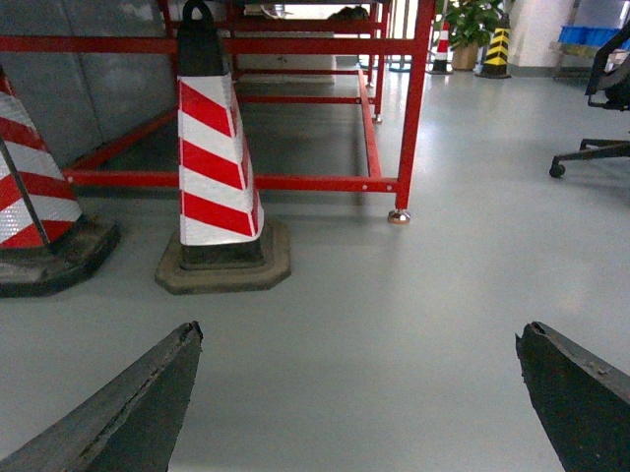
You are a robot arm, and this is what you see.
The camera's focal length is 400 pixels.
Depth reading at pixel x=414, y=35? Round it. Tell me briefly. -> The camera's distance to pixel x=414, y=35 comes out to 106 centimeters.
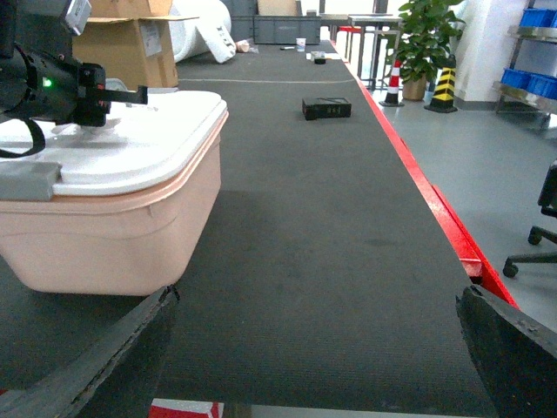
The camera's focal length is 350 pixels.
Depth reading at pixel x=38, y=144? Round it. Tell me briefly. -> The camera's distance to pixel x=38, y=144 comes out to 32 centimeters.
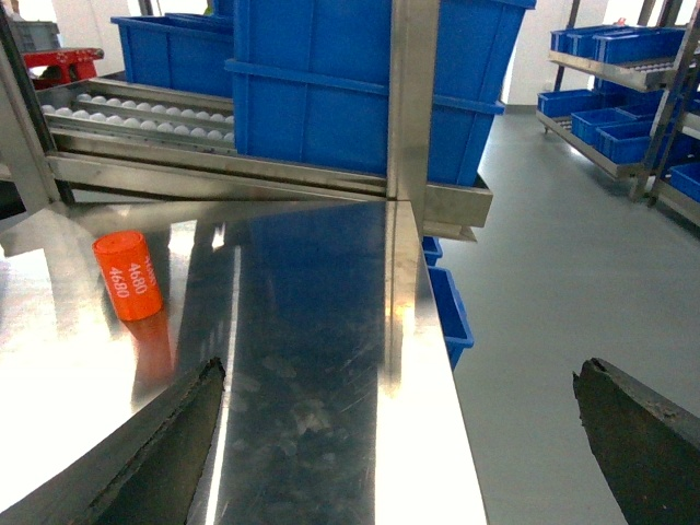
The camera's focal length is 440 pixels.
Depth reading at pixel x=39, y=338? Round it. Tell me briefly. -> The camera's distance to pixel x=39, y=338 comes out to 43 centimeters.
